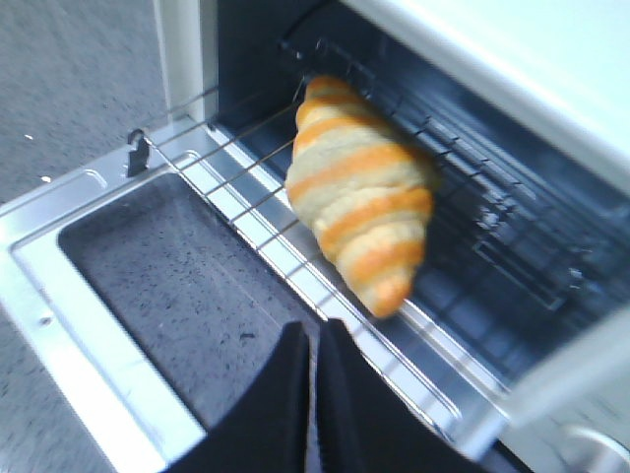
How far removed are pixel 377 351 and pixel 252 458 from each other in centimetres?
22.9

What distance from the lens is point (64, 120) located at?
0.40m

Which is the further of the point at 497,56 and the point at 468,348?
the point at 468,348

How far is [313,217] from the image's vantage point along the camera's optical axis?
26.1 centimetres

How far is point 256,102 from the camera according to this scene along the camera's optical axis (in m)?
0.36

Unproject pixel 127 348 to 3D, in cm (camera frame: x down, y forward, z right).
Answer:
(6.5, 26.0, -10.2)

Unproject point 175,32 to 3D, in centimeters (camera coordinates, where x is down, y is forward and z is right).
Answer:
(-12.0, 29.9, -8.8)

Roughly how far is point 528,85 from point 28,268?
27.5 centimetres

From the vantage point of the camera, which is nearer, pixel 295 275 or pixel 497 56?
pixel 497 56

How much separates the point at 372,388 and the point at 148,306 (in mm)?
260

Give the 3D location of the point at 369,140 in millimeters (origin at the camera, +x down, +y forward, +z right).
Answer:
(-45, 254, 27)

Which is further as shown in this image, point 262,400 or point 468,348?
point 468,348

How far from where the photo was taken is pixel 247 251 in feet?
1.15

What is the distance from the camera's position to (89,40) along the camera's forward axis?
1.532 feet

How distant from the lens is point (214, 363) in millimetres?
296

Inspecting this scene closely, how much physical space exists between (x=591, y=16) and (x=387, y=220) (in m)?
0.12

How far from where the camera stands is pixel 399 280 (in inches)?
9.44

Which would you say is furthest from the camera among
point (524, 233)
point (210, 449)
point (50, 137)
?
point (50, 137)

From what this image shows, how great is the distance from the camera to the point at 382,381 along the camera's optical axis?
0.09 m

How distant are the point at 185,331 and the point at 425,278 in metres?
0.16

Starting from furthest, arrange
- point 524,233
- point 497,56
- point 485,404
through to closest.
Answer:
point 524,233, point 485,404, point 497,56

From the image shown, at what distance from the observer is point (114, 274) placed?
322 mm
